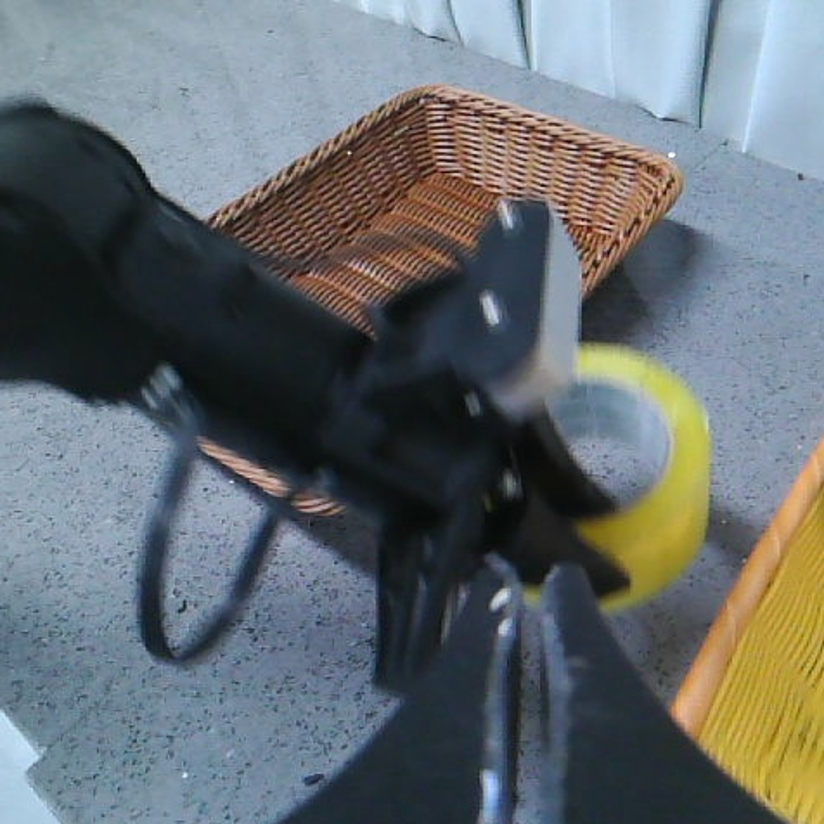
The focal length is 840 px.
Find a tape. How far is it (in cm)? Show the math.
Pixel: (625, 399)
Edge pixels: (613, 347), (669, 584)
Size in the image = √((669 − 613)² + (584 − 347)²) = 244 px
True size ≈ 10.8 cm
Depth = focal length × true size ÷ size in the image = 840 × 10.8 ÷ 244 = 37.2 cm
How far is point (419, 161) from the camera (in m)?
0.65
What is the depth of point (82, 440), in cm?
51.6
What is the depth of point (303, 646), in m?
0.42
